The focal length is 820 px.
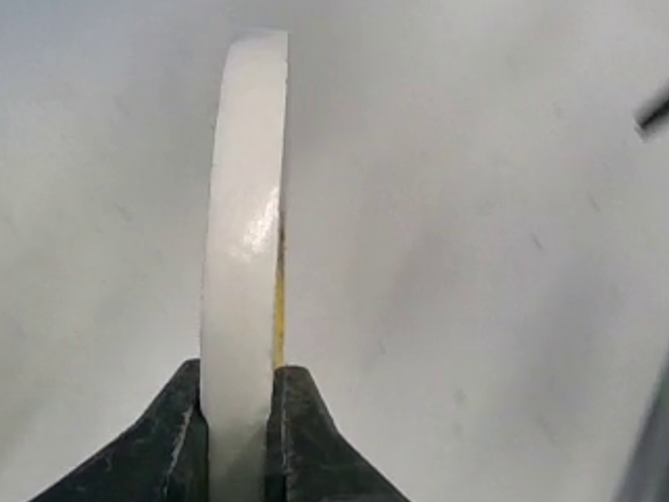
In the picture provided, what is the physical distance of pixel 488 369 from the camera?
0.409 m

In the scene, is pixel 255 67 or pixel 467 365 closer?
pixel 255 67

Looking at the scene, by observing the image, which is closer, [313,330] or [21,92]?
[21,92]

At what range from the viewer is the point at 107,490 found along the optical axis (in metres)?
0.084

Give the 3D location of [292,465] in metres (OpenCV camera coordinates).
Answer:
(-0.005, 0.025, 0.094)

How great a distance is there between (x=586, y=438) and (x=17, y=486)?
28.3 cm

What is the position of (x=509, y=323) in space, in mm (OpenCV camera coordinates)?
(88, 37, 421)

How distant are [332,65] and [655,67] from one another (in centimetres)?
23.5

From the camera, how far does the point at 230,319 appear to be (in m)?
0.113

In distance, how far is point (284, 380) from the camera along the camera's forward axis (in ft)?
0.432

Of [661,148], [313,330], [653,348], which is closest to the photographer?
[313,330]

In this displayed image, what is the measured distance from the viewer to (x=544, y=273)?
0.442m

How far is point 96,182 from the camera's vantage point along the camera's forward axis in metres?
0.335

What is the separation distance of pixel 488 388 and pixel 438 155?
12.1cm

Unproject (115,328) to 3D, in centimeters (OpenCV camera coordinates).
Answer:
(-8.8, 3.1, 32.4)

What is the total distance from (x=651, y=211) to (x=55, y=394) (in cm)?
35.6

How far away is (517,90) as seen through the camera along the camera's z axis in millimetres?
464

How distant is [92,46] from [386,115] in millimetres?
147

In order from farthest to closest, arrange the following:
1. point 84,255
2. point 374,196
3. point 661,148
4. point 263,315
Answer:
point 661,148 → point 374,196 → point 84,255 → point 263,315

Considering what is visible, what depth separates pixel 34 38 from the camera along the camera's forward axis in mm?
337

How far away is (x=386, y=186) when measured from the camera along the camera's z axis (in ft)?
1.330

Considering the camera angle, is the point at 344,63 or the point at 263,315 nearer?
the point at 263,315

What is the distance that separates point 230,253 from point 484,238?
1.073 feet
